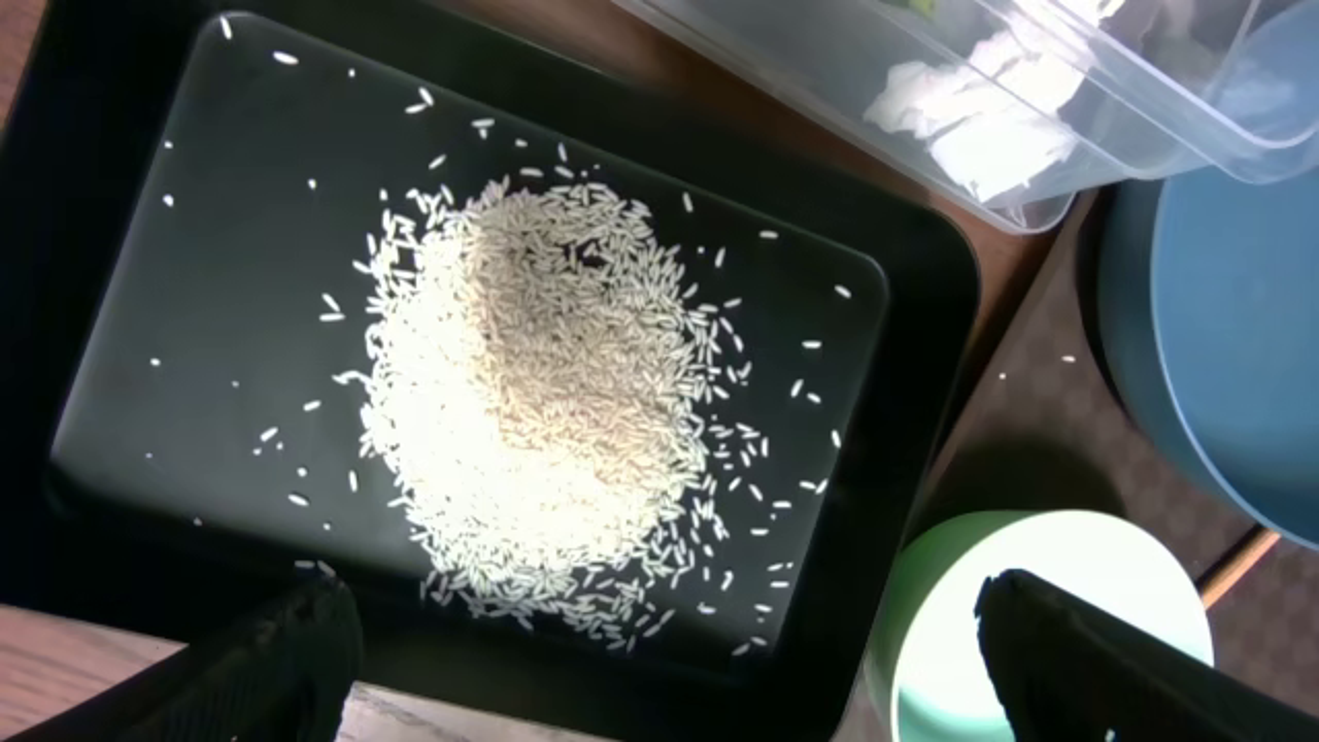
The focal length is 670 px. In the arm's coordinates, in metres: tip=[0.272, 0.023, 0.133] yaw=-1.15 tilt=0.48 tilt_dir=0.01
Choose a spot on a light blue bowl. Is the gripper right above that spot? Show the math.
Light blue bowl: at (1210, 238)
Where the gripper would land: (580, 462)
Gap right in the image ≈ 0.259 m
Gap up in the image ≈ 0.089 m
Image right, in the arm's axes = (cos(yaw), sin(yaw)) = (cos(-1.15), sin(-1.15)) = (0.408, -0.913)
Image up, in the arm's axes = (-sin(yaw), cos(yaw)) = (0.913, 0.408)
Move = gap right × image right + gap up × image up = 0.259 × (0.408, -0.913) + 0.089 × (0.913, 0.408) = (0.187, -0.200) m
Target = tip + move = (0.272, 0.023) + (0.187, -0.200) = (0.459, -0.177) m
Distance to move = √(0.187² + (-0.200)²) = 0.274 m
Lined up (within 0.02 m)? 0.274 ≥ 0.02, so no
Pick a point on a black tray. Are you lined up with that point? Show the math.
Black tray: at (130, 569)
Where the gripper would land: (580, 462)
Gap right in the image ≈ -0.136 m
Gap up in the image ≈ -0.029 m
Image right, in the arm's axes = (cos(yaw), sin(yaw)) = (cos(-1.15), sin(-1.15)) = (0.408, -0.913)
Image up, in the arm's axes = (-sin(yaw), cos(yaw)) = (0.913, 0.408)
Move = gap right × image right + gap up × image up = -0.136 × (0.408, -0.913) + (-0.029) × (0.913, 0.408) = (-0.082, 0.112) m
Target = tip + move = (0.272, 0.023) + (-0.082, 0.112) = (0.190, 0.135) m
Distance to move = √((-0.082)² + 0.112²) = 0.139 m
Lined up (within 0.02 m)? 0.139 ≥ 0.02, so no
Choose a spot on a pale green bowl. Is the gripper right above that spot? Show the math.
Pale green bowl: at (1078, 547)
Where the gripper would land: (580, 462)
Gap right in the image ≈ 0.174 m
Gap up in the image ≈ -0.030 m
Image right, in the arm's axes = (cos(yaw), sin(yaw)) = (cos(-1.15), sin(-1.15)) = (0.408, -0.913)
Image up, in the arm's axes = (-sin(yaw), cos(yaw)) = (0.913, 0.408)
Move = gap right × image right + gap up × image up = 0.174 × (0.408, -0.913) + (-0.030) × (0.913, 0.408) = (0.044, -0.171) m
Target = tip + move = (0.272, 0.023) + (0.044, -0.171) = (0.316, -0.148) m
Distance to move = √(0.044² + (-0.171)²) = 0.177 m
Lined up (within 0.02 m)? 0.177 ≥ 0.02, so no
